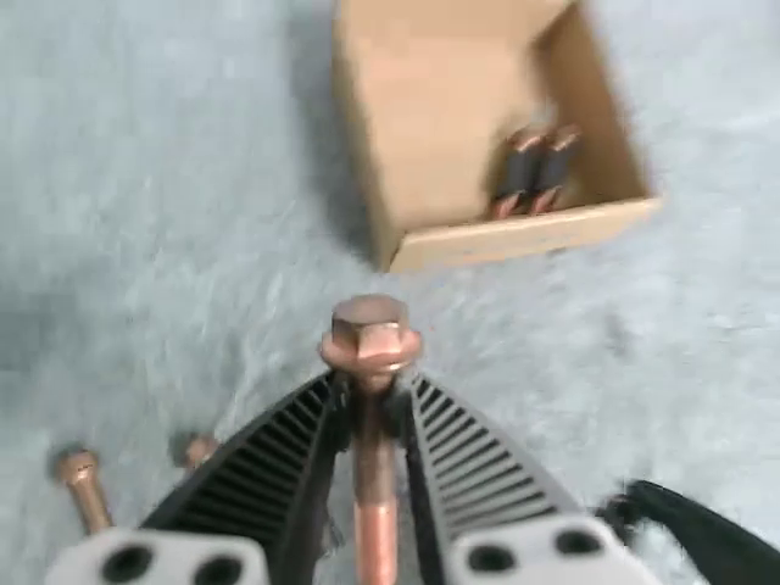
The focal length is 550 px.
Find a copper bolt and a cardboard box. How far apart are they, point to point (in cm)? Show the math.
Copper bolt: pixel (369, 344), depth: about 10.7 cm
Cardboard box: pixel (436, 78), depth: about 34.0 cm
Offset in the image plane: about 14.6 cm
Depth offset = 34.0 - 10.7 = 23.3 cm
Total distance = sqrt(offset in the image plane^2 + depth offset^2) = sqrt(14.6^2 + 23.3^2) = 27.5 cm
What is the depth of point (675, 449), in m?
0.311
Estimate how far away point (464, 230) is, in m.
0.263
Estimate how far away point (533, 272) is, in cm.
32.3
